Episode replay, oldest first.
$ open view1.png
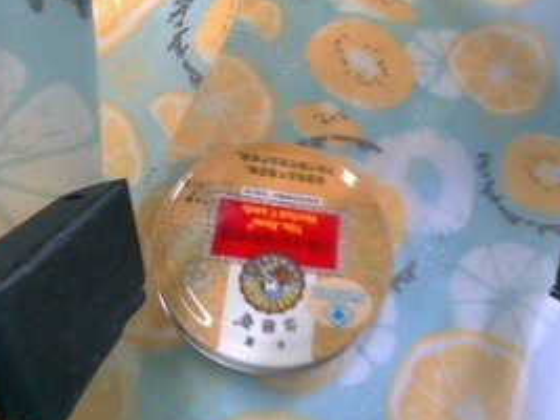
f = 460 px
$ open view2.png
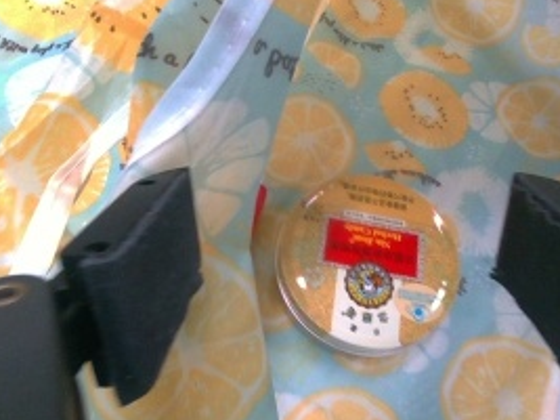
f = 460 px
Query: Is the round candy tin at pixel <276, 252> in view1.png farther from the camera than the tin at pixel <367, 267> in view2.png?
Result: Nope.
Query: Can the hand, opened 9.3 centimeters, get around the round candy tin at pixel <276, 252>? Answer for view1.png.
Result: Yep.
